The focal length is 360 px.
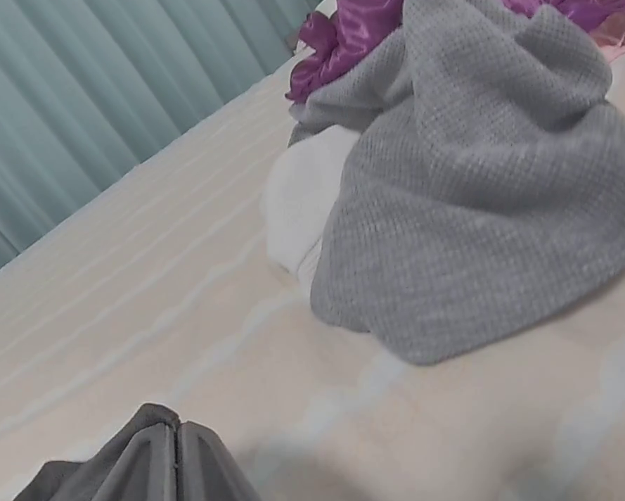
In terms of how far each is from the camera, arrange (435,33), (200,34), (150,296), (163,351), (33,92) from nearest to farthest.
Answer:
(435,33) → (163,351) → (150,296) → (33,92) → (200,34)

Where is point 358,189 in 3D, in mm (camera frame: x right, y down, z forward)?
(23, -30, 189)

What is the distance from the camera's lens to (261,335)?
207 millimetres

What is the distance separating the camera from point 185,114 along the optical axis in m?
1.21

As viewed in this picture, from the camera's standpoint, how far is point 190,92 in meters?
1.20

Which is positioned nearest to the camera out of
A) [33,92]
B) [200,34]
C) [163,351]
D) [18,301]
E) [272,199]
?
[163,351]

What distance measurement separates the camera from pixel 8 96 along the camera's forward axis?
0.88 m

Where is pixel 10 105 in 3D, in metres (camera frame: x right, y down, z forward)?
(-0.982, -0.515, 0.892)

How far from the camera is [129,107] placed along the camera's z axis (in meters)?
1.11

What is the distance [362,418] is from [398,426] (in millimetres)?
15

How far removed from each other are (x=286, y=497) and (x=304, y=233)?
0.465ft

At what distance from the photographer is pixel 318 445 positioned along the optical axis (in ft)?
0.47

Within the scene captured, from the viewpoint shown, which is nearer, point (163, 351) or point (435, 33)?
point (435, 33)

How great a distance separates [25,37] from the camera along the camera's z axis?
0.84 m

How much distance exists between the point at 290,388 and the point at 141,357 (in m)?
0.12

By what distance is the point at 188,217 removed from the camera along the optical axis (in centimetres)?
40.4

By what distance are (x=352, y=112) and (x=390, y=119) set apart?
72mm

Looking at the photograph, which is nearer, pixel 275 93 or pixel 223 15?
pixel 275 93

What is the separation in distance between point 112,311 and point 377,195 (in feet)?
0.85

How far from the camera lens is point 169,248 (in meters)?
0.36

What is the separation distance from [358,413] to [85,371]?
21.1 cm

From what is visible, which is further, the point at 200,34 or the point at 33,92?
the point at 200,34

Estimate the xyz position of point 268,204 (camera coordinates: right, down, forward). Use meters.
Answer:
(-0.030, -0.033, 0.261)
